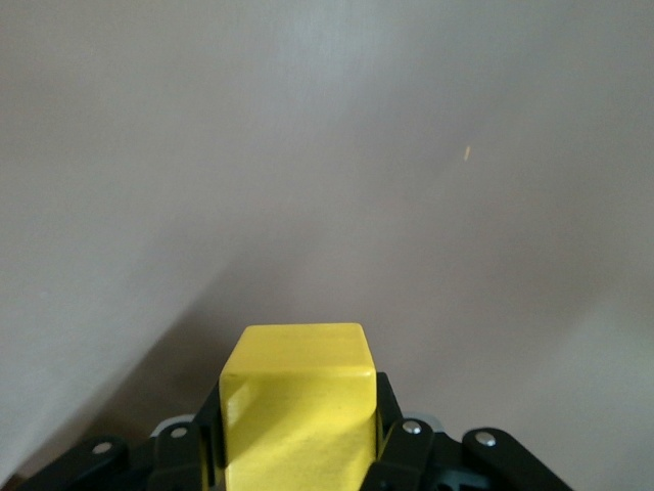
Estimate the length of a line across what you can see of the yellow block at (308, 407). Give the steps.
Actual span ~ 5.1 cm
Opposite edges: (222, 407), (375, 407)
Span in the image = 375 - 222 = 153 px
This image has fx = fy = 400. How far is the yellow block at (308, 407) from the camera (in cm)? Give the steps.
Depth = focal length * actual span / span in the image = 400 * 5.1 / 153 = 13.3 cm
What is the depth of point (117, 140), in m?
0.33
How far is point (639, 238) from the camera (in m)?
0.42
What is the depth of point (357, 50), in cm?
33.9
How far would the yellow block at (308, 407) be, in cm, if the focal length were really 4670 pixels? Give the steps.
Depth = focal length * actual span / span in the image = 4670 * 5.1 / 153 = 155.7 cm
